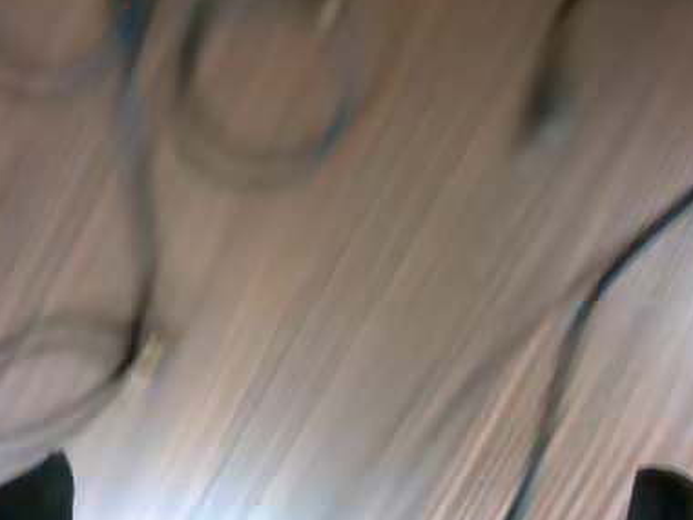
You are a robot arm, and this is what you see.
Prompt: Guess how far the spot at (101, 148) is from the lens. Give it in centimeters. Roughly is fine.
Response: 35 cm

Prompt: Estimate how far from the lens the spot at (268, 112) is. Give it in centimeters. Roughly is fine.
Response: 33 cm

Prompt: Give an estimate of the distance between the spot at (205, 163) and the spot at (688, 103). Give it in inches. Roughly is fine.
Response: 10 in

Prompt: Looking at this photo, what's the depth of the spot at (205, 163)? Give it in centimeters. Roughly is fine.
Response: 34 cm

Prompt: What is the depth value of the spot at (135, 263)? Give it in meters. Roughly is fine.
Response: 0.35 m

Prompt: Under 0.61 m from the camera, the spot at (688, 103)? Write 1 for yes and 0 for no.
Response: 1

